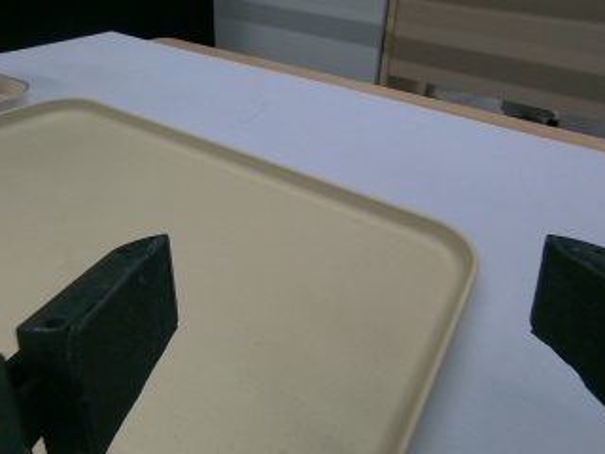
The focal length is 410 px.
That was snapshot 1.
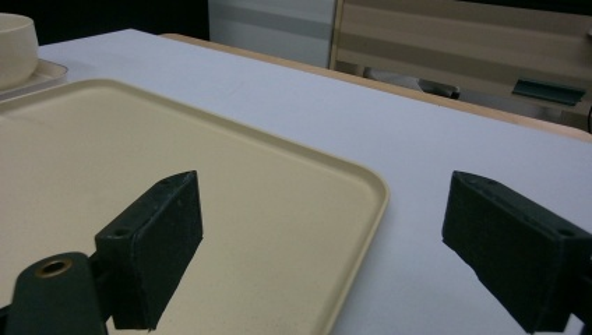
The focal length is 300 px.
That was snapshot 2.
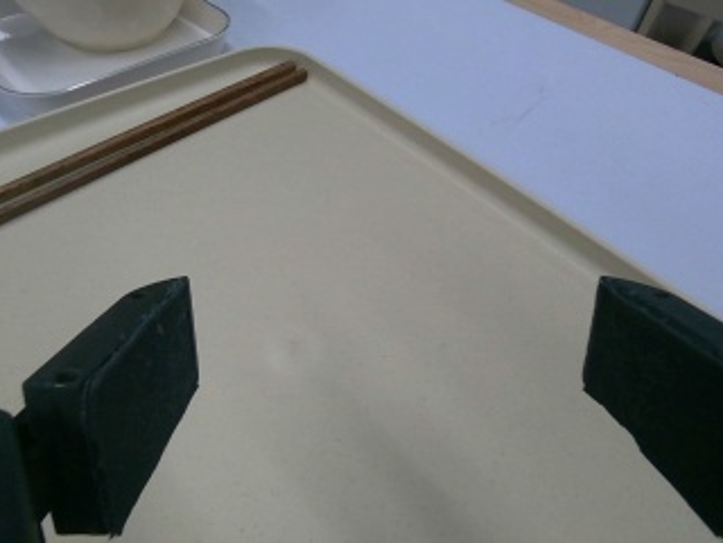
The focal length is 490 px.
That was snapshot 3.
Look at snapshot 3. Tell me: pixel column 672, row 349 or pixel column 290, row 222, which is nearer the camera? Pixel column 672, row 349 sits closer.
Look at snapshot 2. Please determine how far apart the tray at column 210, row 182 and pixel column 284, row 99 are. Around 7.1 inches, point to point.
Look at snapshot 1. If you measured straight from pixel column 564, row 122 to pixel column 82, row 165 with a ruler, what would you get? The distance is about 78.3 inches.
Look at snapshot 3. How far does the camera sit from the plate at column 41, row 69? The camera is 11.9 inches from the plate at column 41, row 69.
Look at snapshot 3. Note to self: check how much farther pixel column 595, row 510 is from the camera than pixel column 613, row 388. Estimated 2.6 inches.
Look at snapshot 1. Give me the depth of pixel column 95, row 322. Roughly 2.5 inches from the viewpoint.
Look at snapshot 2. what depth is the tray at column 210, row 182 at The camera is 9.6 inches from the tray at column 210, row 182.
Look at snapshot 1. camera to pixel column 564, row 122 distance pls About 68.7 inches.
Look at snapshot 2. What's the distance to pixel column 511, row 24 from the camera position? Depth: 43.7 inches.
